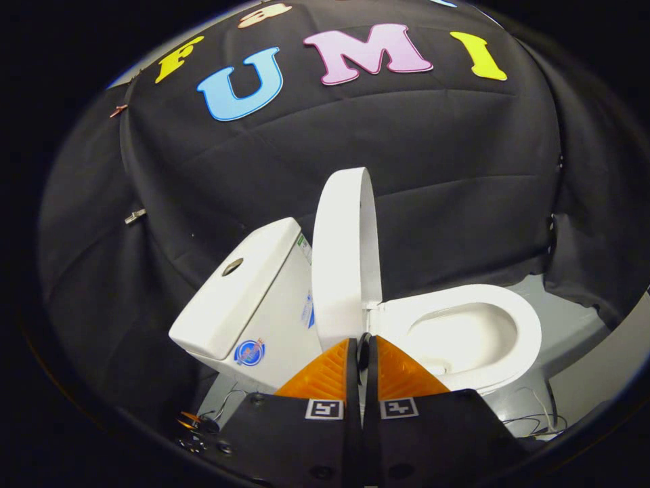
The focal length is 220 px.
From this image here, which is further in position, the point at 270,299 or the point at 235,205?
the point at 235,205

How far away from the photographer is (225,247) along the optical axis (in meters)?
0.916

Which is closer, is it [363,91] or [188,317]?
[188,317]

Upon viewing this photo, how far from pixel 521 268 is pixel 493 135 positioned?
2.673 feet

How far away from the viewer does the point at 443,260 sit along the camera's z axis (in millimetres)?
851

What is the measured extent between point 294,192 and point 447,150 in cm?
56.3

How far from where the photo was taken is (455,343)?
47.5 cm

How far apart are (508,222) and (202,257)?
141.3 centimetres

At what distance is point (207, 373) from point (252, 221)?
1.006 m

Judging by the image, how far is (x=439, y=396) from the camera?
5.9cm

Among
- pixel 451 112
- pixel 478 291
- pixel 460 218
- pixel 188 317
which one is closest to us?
pixel 188 317

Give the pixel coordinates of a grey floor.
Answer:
(566, 324)

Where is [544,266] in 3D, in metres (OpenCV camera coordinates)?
(1.210, 0.132, 0.774)

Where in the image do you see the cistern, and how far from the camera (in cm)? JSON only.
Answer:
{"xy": [242, 297], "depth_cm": 29.7}

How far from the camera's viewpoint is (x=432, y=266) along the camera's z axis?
874mm

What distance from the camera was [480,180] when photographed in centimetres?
65.0

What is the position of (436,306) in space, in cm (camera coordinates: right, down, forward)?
(28.2, 18.6, 49.7)

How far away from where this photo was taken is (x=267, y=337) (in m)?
0.303

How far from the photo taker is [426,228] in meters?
0.785
